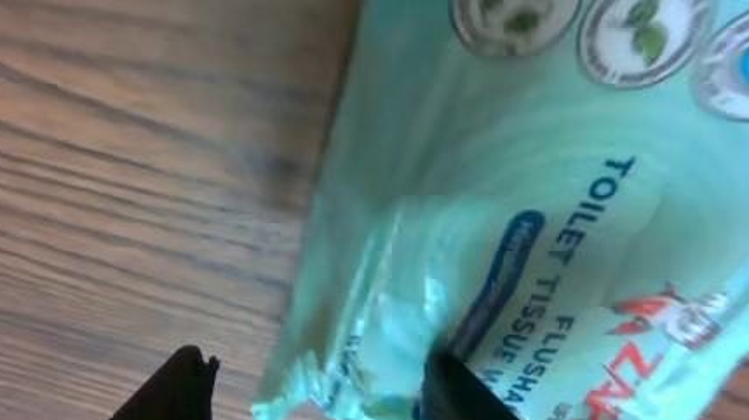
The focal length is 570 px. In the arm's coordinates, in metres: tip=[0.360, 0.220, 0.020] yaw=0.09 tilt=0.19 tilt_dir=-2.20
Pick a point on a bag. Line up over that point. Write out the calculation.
Bag: pixel (605, 183)
Spot straight below the gripper: (335, 348)
Error right in the picture ≈ 0.037 m
Error up in the picture ≈ 0.037 m
Picture right, in the arm's axes = (cos(yaw), sin(yaw)) = (cos(0.09), sin(0.09)) = (0.996, 0.090)
Picture up, in the arm's axes = (-sin(yaw), cos(yaw)) = (-0.090, 0.996)
Move = error right × picture right + error up × picture up = 0.037 × (0.996, 0.090) + 0.037 × (-0.090, 0.996) = (0.034, 0.040) m
Target = tip + move = (0.360, 0.220) + (0.034, 0.040) = (0.394, 0.260) m
Distance to move = √(0.034² + 0.040²) = 0.052 m
Already lined up (within 0.02 m)? 0.052 ≥ 0.02, so no
